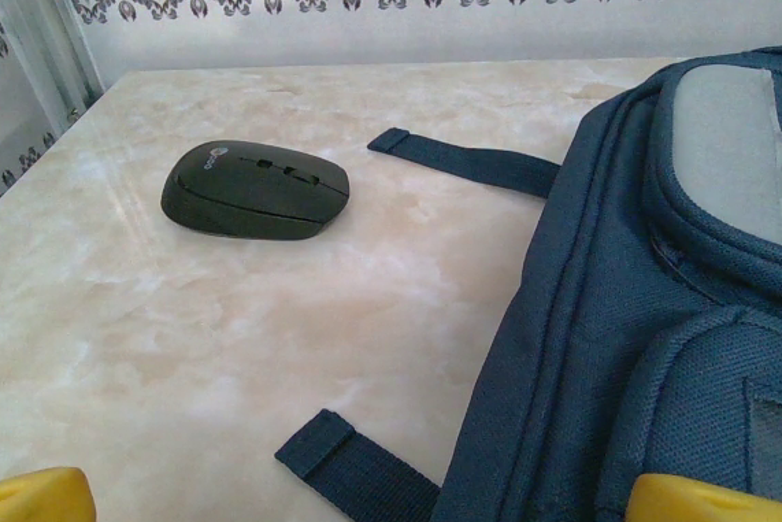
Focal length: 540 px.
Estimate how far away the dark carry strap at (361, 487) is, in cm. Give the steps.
Physical size ≈ 2.4 cm
Edges: (343, 511), (389, 454)
Size in the image = √((389 - 343)² + (511 - 454)²) = 73 px
Depth = focal length · physical size / size in the image = 540 · 2.4 / 73 = 17.8 cm
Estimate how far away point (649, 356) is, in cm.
12.3
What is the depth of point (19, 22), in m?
0.40
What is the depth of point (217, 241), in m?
0.27
